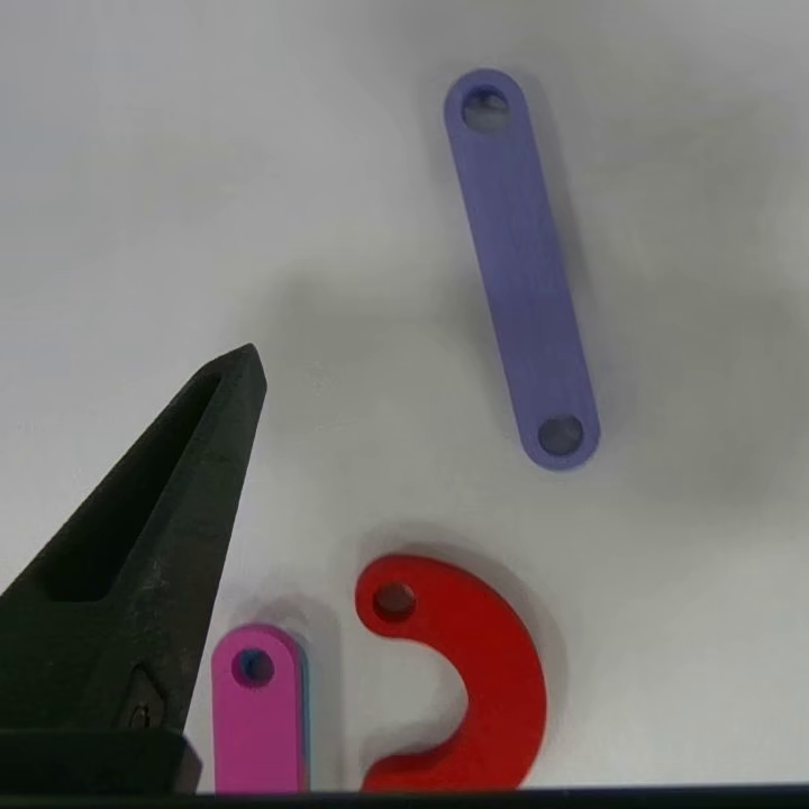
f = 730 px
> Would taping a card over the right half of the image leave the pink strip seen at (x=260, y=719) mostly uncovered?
yes
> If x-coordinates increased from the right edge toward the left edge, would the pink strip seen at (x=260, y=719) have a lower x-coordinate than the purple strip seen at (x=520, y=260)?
no
